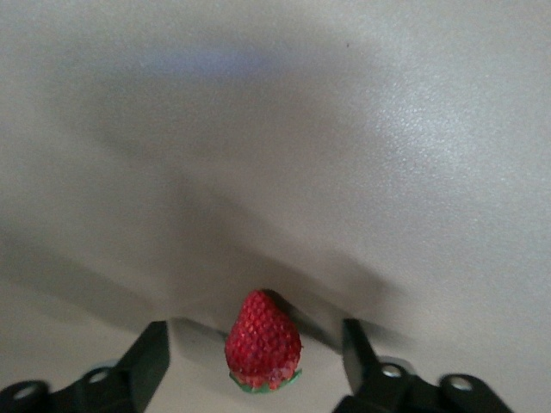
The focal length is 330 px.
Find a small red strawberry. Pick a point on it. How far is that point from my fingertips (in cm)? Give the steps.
Where the fingertips would meet: pixel (255, 329), depth ≈ 16.4 cm
Small red strawberry: pixel (263, 343), depth ≈ 12.6 cm
Ahead = object depth − fingertip depth = 12.6 − 16.4 = -3.8 cm
Right of the fingertips ≈ 0.5 cm
Down from the fingertips ≈ -0.8 cm
Straight-line distance = √(ahead² + right² + down²) = √((-3.8)² + 0.5² + (-0.8)²) = 3.9 cm
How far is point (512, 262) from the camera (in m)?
0.131
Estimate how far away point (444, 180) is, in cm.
12.3
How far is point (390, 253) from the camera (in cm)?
13.3
